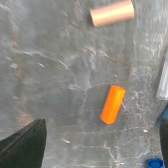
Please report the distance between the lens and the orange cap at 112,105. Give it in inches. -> 7.4
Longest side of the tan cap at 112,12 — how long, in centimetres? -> 3.2
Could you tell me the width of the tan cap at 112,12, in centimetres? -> 1.3
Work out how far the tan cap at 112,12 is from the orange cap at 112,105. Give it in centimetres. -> 7.2
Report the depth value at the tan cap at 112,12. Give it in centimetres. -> 16.2
